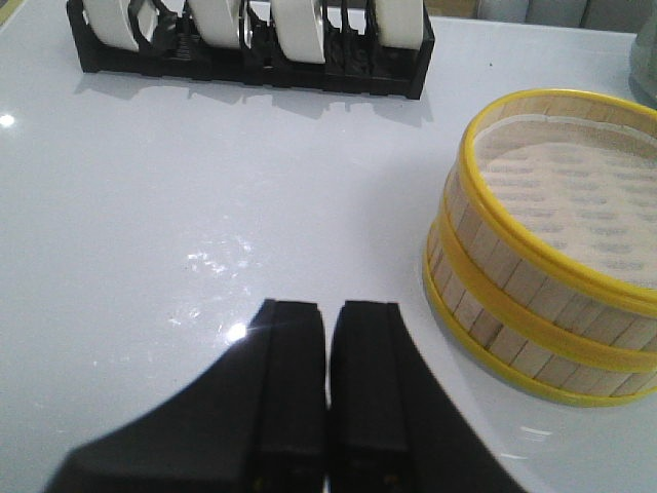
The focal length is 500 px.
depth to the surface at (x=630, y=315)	293 mm
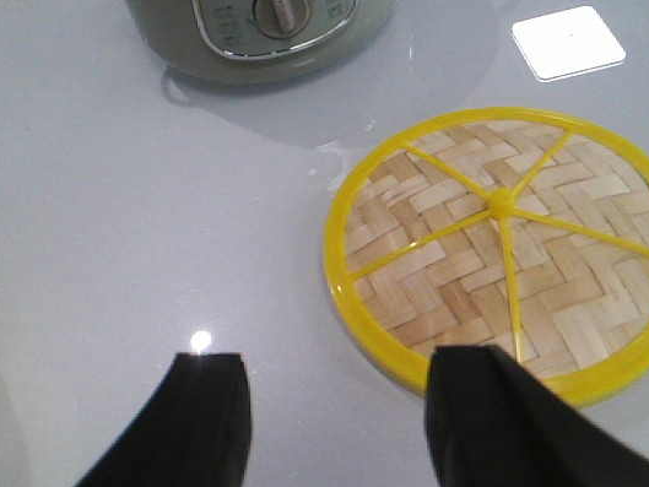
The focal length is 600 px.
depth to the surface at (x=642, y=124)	431 mm
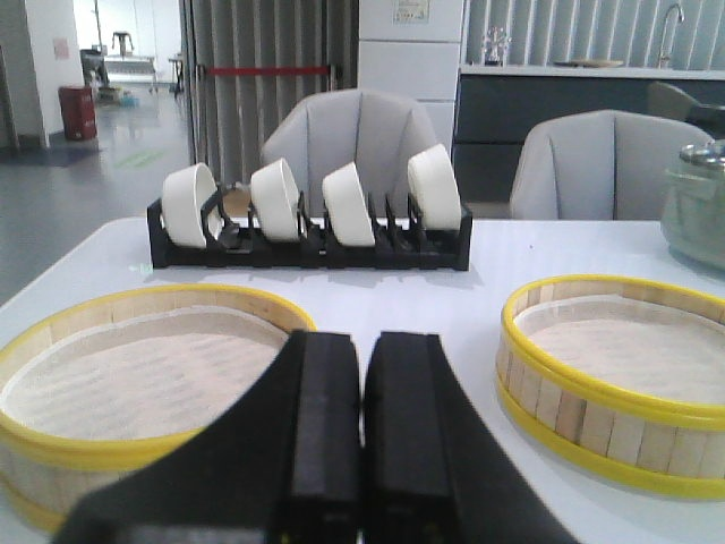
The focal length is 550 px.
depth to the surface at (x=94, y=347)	463 mm
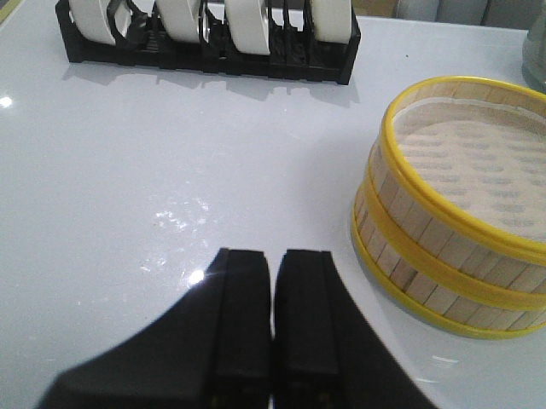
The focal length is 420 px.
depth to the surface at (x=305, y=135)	540 mm
